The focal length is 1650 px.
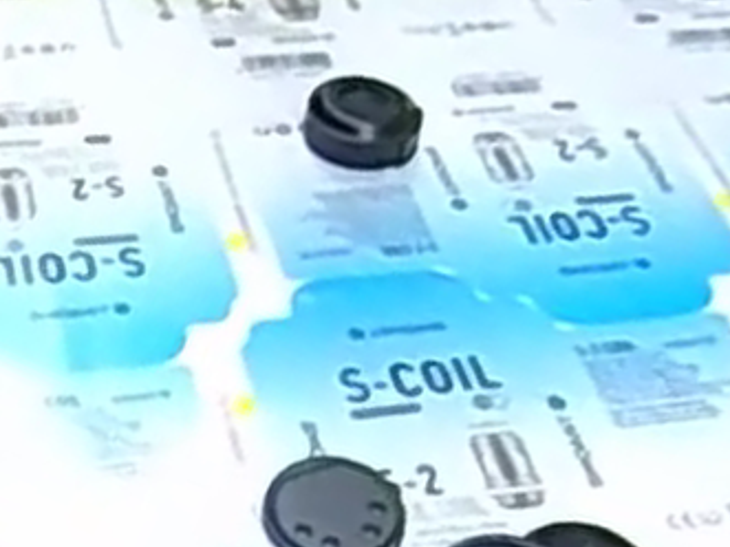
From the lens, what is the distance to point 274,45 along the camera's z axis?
1.593ft

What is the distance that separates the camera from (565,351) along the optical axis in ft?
1.32

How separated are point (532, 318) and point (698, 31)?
0.488 feet

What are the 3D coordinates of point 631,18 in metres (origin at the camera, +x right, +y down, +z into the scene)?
(0.082, -0.079, 0.519)

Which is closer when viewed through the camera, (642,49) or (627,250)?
(627,250)

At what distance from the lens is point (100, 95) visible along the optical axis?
1.483 ft

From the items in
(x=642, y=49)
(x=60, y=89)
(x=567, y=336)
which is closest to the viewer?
(x=567, y=336)

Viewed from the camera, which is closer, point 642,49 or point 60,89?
point 60,89

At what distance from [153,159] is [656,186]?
13.5 centimetres

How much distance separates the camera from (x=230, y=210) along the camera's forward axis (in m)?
0.43

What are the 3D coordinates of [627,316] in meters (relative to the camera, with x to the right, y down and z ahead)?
(0.063, 0.010, 0.413)

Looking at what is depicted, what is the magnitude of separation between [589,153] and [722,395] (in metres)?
0.09

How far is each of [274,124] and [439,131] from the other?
4.8 cm

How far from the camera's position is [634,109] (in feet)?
1.57

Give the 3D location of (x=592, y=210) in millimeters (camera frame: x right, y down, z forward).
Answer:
(59, -17, 443)

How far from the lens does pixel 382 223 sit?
43.3 centimetres

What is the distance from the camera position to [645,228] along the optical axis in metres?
0.44

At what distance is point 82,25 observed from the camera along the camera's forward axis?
0.48m

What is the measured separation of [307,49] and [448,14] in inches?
1.98

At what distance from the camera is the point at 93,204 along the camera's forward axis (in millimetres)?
423

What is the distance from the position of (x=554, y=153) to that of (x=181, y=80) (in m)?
0.11

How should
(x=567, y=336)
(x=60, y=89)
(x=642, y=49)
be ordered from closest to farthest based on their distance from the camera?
(x=567, y=336)
(x=60, y=89)
(x=642, y=49)
